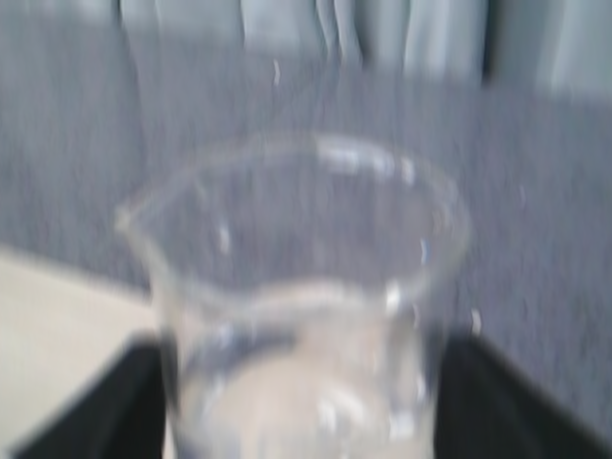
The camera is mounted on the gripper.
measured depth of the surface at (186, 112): 49 cm
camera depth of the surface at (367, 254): 12 cm
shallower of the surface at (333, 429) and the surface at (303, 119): the surface at (333, 429)
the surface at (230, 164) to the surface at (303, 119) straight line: 36 cm
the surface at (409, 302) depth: 11 cm
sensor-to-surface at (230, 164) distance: 12 cm
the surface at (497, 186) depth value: 40 cm
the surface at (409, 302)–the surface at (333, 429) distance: 2 cm
